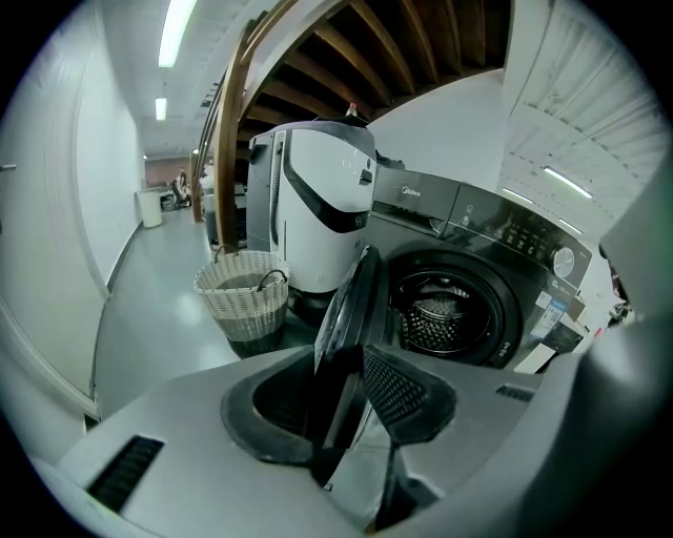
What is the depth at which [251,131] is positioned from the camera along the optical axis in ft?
3.598

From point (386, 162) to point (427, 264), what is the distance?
1.122 metres

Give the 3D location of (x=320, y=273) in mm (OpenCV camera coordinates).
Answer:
(-88, 27, 788)

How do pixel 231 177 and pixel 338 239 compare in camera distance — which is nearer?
pixel 338 239

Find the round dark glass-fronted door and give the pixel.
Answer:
(351, 304)

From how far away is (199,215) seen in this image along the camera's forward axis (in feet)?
7.593

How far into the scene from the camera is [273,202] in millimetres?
708

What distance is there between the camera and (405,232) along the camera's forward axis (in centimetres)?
37.8

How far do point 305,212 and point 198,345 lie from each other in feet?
3.189

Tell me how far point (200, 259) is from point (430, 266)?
1.981 meters

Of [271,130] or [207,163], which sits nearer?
[271,130]

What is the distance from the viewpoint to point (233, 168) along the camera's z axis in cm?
105.1

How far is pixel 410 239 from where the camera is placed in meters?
0.372

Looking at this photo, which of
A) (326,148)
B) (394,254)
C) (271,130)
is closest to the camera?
(394,254)

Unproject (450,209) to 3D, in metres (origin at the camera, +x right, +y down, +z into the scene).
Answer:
(0.246, -0.129, 0.294)

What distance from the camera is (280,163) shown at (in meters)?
0.629

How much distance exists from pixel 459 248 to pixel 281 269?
0.752 m

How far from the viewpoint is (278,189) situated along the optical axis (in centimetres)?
67.7
